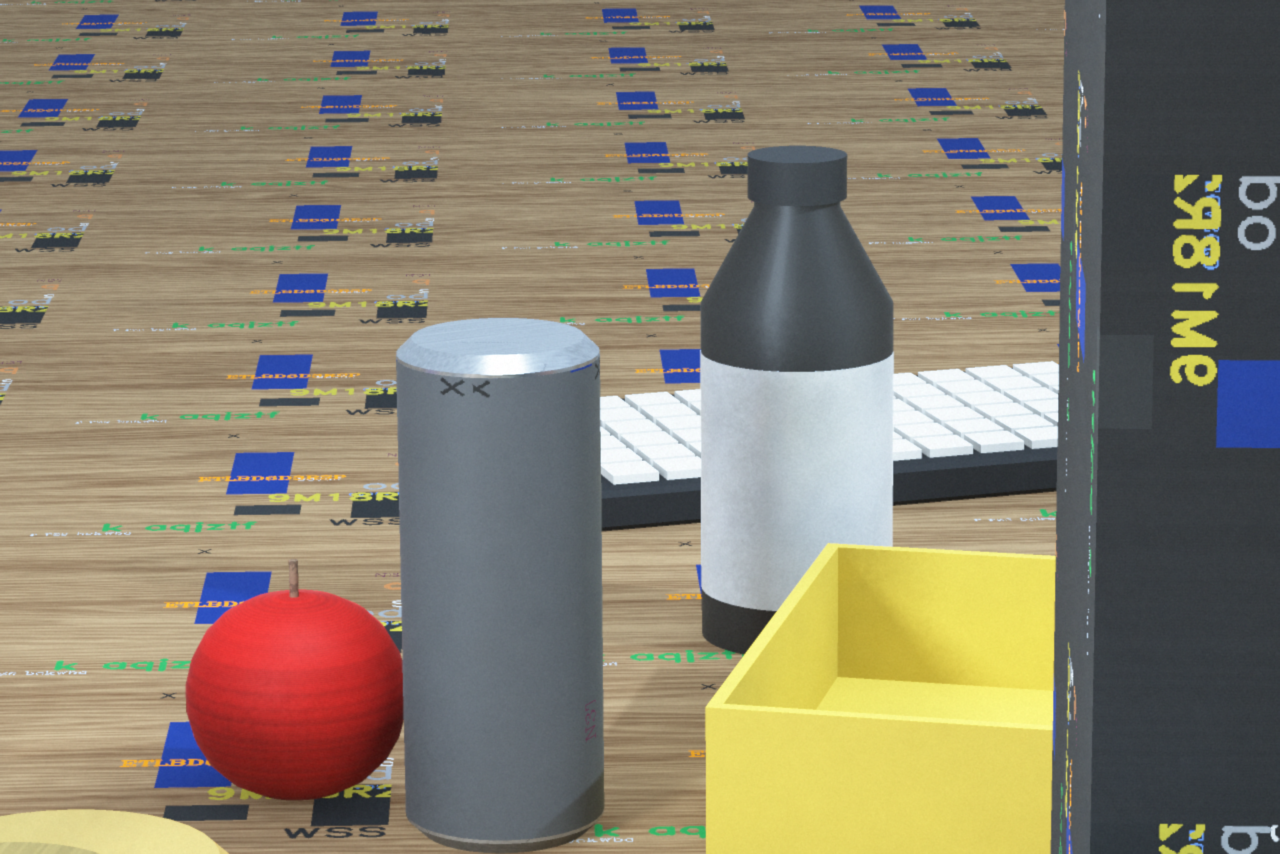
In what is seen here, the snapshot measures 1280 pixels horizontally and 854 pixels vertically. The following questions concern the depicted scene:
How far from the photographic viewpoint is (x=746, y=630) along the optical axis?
1283 millimetres

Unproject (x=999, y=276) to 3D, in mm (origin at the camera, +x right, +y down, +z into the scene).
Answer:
(155, -65, 1827)

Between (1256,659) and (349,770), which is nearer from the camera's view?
(1256,659)

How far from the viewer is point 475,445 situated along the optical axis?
3.552 ft

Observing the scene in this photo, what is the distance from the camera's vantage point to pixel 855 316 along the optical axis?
126.1 cm

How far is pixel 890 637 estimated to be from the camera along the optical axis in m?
1.245

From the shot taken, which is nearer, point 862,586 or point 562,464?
point 562,464

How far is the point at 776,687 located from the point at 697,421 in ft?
1.143

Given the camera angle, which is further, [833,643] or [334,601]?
[833,643]

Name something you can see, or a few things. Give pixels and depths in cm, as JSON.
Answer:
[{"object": "can", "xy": [501, 583], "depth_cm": 109.1}]

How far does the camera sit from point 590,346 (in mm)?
1099

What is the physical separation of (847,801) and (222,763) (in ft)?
0.569

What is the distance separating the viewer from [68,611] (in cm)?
133.6

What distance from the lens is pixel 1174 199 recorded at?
0.712 meters

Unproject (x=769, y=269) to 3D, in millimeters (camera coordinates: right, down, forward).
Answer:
(39, -47, 1261)

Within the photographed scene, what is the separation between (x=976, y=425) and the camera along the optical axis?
149.5 centimetres

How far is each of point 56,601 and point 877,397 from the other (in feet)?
0.902
